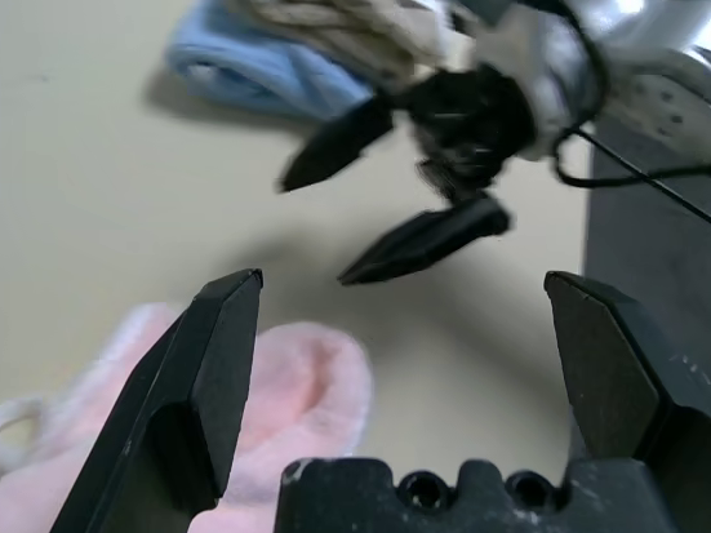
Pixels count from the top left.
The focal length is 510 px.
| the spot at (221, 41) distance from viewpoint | 36.3 centimetres |
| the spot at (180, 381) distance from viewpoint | 8.3 centimetres |
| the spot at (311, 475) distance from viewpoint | 6.6 centimetres |
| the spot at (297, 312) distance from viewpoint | 30.0 centimetres |
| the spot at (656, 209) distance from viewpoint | 160.9 centimetres |
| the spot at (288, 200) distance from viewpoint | 35.1 centimetres |
